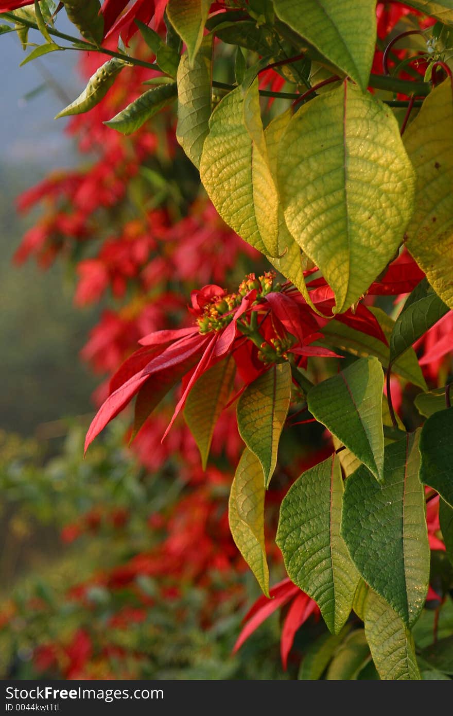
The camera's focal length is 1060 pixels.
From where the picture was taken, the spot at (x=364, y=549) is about 51 cm away.
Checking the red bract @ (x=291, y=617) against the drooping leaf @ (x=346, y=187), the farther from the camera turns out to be the red bract.
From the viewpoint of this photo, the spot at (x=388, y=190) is 48 cm away.
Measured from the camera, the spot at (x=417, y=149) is 50 cm away.
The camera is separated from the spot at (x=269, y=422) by 57 cm.
